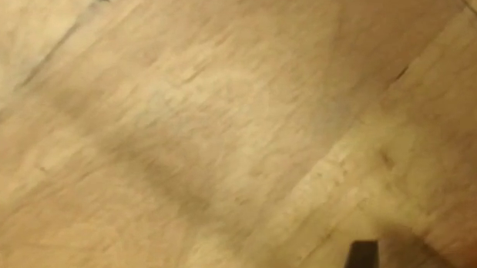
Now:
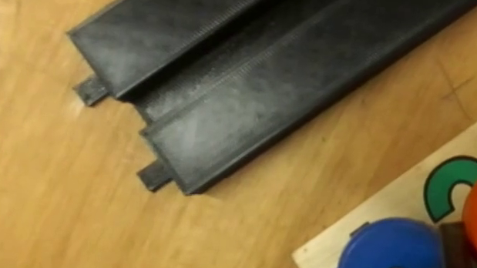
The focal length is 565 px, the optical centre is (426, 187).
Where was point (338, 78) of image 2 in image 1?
out of view
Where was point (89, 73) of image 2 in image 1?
out of view
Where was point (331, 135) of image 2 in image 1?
out of view
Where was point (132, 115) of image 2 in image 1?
out of view
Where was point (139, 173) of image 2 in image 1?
out of view
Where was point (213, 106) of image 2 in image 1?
out of view
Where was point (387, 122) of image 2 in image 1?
out of view
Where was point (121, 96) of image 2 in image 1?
out of view
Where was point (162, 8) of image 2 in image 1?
out of view
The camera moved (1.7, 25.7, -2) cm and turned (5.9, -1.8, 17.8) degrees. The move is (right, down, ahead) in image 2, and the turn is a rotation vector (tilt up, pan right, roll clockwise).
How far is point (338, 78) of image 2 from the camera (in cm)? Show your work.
Same point in image 1: out of view, so can't triangulate
Depth ≈ 18.2 cm
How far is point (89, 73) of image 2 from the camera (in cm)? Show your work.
Same point in image 1: out of view, so can't triangulate
Depth ≈ 19.0 cm
